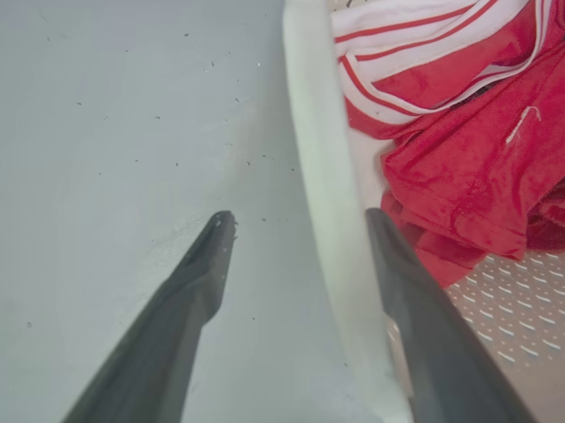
[request] How far off is the point at [498, 252] from whoever took this picture?
[reply] 21.4 cm
[request] Less than 20 cm between the lens and the point at [144, 149]?
[reply] no
[request] Estimate the distance that separates the point at [51, 36] and the point at [498, 252].
[reply] 34.2 cm
[request] I want the one farther from the camera, the point at [430, 152] or the point at [247, 323].
[reply] the point at [247, 323]
[request] Which is further into the scene, the point at [51, 36] or the point at [520, 136]?
[reply] the point at [51, 36]
[request] Depth to the point at [485, 204], please.
[reply] 21.0 cm
[request] how far away is the point at [144, 149] from the point at [485, 204]
[reply] 24.2 cm
